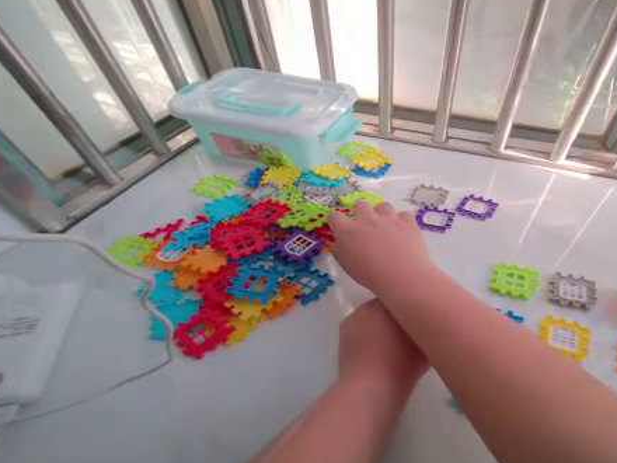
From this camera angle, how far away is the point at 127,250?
617 millimetres

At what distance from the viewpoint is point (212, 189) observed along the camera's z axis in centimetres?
67.9

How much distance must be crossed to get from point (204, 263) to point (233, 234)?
5.5 cm

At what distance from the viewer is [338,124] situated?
62.5 cm

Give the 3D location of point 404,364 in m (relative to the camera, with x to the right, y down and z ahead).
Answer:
(0.087, 0.152, 0.398)

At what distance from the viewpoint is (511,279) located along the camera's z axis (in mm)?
487

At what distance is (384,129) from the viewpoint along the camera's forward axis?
0.714 m

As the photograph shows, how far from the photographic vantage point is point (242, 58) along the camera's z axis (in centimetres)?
79.8

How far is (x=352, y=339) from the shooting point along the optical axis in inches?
17.30

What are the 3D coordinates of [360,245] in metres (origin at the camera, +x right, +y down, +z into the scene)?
(0.055, 0.018, 0.447)

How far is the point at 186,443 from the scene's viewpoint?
0.451 metres

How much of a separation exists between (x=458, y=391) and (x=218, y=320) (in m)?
0.273

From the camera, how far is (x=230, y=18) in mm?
729

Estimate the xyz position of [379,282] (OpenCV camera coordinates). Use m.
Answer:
(0.070, 0.063, 0.425)
